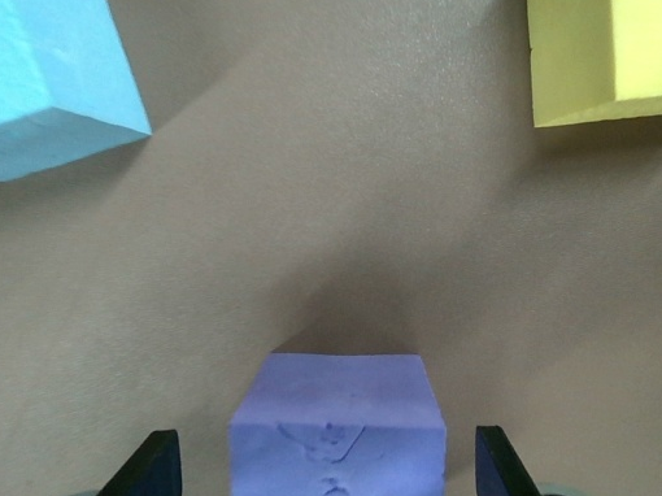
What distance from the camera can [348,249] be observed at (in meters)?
0.19

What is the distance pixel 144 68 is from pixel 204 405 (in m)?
0.13

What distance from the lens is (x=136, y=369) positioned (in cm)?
20.0

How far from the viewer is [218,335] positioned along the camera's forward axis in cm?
19.7

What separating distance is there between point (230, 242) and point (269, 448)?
0.267 feet

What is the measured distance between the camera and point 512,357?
0.19 m

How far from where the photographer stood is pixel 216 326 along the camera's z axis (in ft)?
0.64

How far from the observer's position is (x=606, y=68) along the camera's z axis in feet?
0.42

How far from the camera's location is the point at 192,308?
196 millimetres

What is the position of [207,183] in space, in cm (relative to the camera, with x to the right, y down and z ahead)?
(-4.6, -2.4, 19.0)

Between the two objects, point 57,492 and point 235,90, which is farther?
point 57,492

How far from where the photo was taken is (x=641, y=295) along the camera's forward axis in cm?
18.6

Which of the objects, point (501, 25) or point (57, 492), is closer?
point (501, 25)

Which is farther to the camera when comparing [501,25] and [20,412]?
[20,412]

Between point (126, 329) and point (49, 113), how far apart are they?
0.09m

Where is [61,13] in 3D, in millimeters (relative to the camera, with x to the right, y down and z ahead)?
(-77, -67, 148)

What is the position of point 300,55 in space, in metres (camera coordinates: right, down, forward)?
(-0.011, -0.070, 0.183)

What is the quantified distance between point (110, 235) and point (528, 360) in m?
0.17

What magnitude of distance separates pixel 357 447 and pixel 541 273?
99 millimetres

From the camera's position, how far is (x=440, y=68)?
0.18 metres

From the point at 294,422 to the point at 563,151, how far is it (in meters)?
0.14
